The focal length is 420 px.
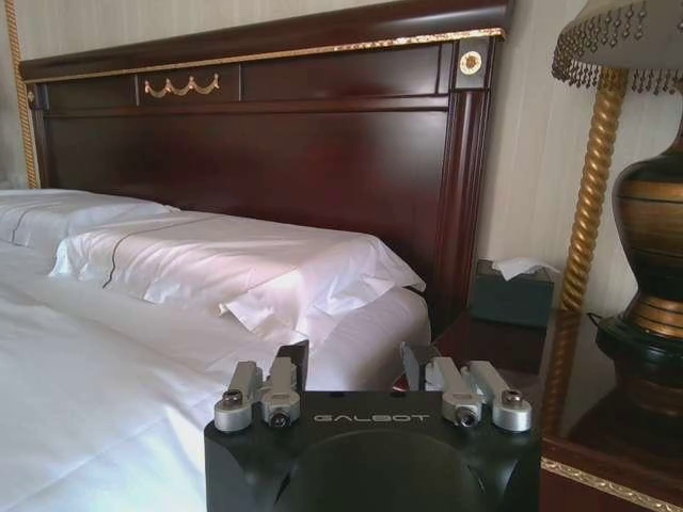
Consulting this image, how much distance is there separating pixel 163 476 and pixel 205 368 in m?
0.24

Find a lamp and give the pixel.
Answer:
(651, 244)

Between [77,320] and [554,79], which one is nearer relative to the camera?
[77,320]

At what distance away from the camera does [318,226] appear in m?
1.15

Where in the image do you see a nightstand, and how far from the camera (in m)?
[598, 426], 0.455 m

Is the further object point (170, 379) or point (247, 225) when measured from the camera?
point (247, 225)

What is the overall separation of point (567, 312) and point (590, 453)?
41.9 cm

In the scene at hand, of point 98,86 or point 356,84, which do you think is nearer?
point 356,84

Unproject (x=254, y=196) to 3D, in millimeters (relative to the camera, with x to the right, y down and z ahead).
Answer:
(-243, -188, 1251)

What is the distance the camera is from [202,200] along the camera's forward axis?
1.37 metres

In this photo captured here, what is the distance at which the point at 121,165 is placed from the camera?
61.42 inches

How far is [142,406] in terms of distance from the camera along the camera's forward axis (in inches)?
13.77

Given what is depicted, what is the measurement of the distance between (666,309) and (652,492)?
0.31 meters

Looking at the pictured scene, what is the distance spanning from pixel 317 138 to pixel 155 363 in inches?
32.40

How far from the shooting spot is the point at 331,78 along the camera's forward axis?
3.410ft

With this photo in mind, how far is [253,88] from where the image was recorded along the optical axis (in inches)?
46.02

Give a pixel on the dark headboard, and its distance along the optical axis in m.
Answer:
(267,139), 1.181 m

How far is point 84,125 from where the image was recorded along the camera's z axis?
5.353 ft

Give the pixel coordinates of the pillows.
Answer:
(212, 267)

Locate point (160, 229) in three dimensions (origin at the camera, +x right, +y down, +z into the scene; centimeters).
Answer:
(-39.6, -6.7, 94.1)

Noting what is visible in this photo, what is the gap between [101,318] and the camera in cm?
71.1
